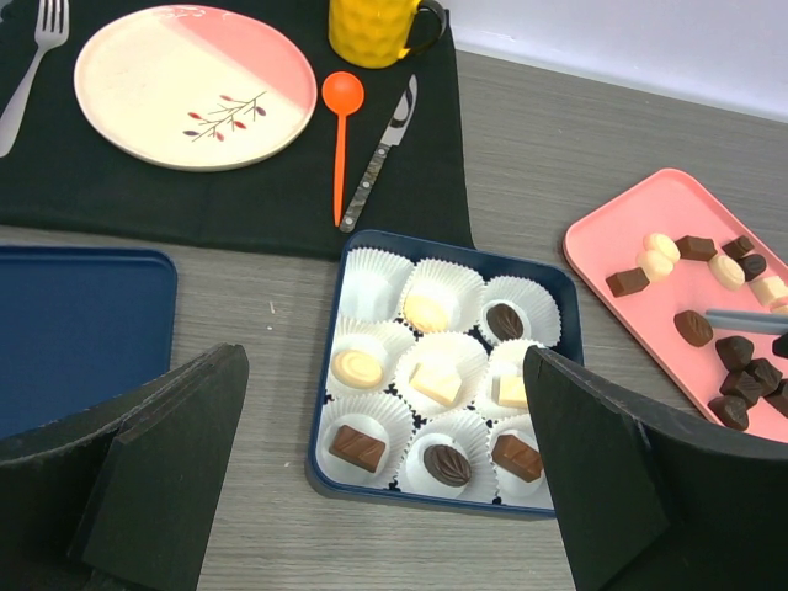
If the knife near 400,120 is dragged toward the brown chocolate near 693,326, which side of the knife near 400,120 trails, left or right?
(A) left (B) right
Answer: A
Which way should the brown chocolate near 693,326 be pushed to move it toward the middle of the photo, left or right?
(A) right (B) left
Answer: B
